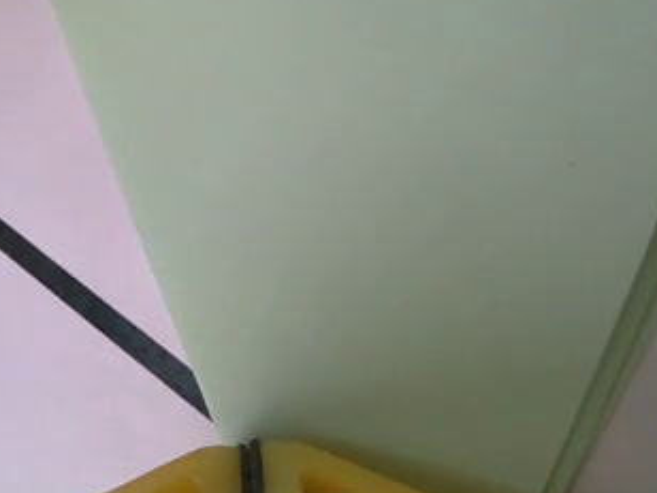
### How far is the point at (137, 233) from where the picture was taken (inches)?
3.9 in

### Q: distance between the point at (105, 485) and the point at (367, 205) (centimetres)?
5.4 cm

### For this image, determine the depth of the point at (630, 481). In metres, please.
0.079 m

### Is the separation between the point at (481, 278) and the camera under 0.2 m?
Yes

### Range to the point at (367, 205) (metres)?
0.085 m

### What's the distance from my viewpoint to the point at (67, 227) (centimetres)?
10.5 cm

